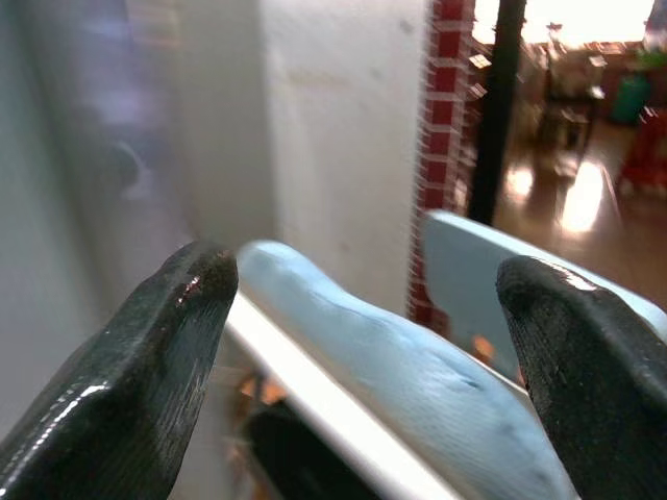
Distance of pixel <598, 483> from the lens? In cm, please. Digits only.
6.7

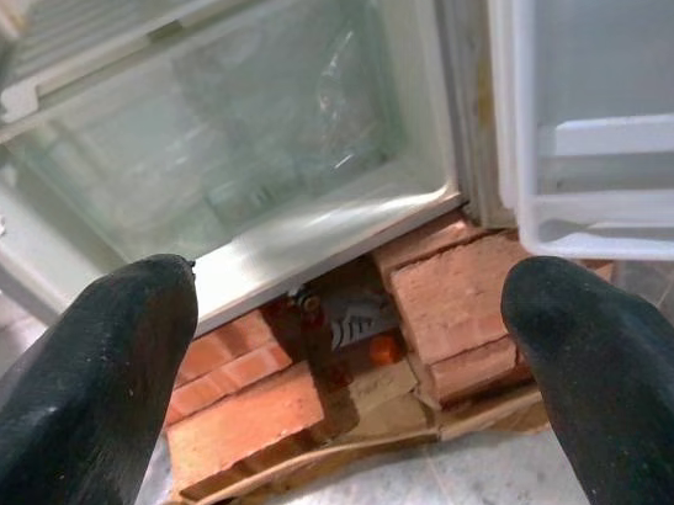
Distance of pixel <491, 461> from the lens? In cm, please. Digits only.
59.6

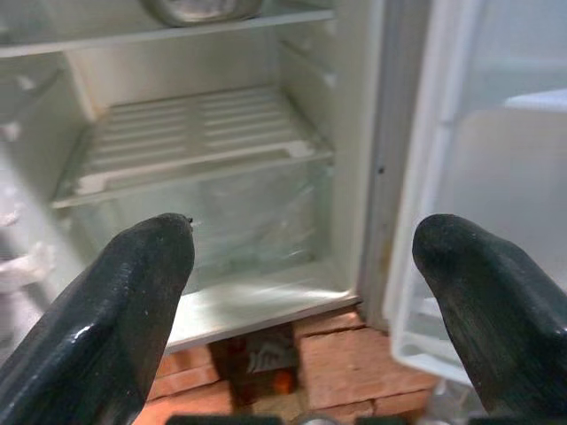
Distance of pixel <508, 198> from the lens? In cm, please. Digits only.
30.8

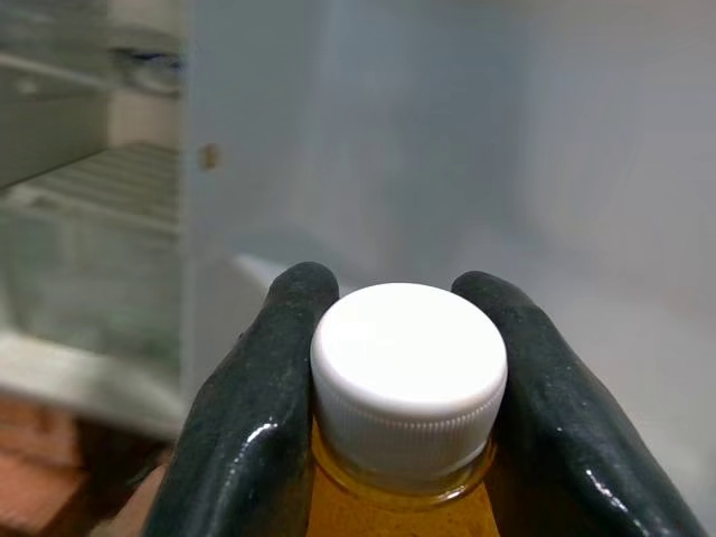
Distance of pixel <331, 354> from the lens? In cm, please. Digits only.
6.2

